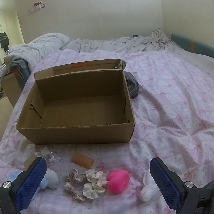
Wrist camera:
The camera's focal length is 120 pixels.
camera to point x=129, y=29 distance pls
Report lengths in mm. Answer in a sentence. From the viewpoint of this photo, point x=129, y=29 is 1521 mm away.
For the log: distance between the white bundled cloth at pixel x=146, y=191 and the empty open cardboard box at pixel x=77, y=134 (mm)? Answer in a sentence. Taking depth into account, the white bundled cloth at pixel x=146, y=191 and the empty open cardboard box at pixel x=77, y=134 are 186 mm apart.
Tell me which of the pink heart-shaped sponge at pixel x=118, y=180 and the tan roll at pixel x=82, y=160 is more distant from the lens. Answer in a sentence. Out of the pink heart-shaped sponge at pixel x=118, y=180 and the tan roll at pixel x=82, y=160, the one further from the camera is the tan roll.
